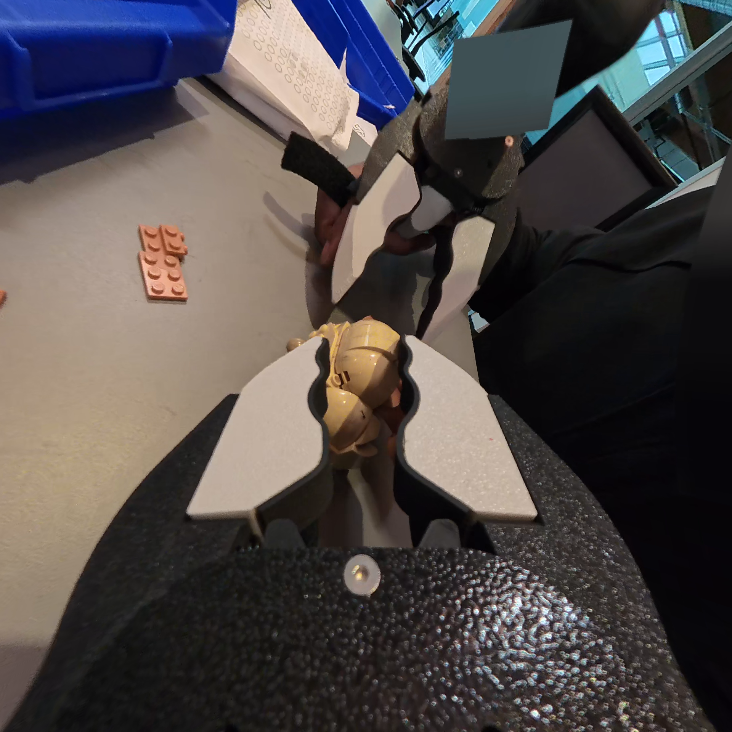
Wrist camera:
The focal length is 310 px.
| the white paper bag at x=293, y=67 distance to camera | 25.4 cm |
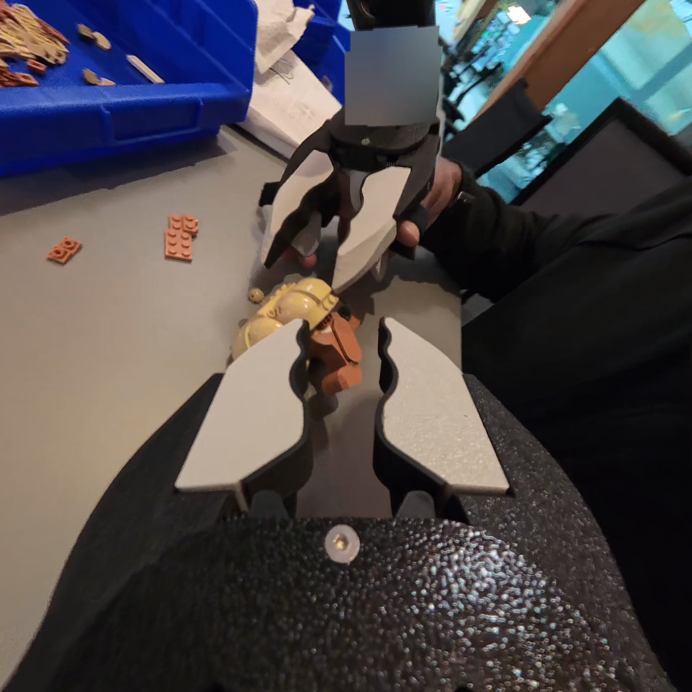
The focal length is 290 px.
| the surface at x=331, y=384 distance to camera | 17.8 cm |
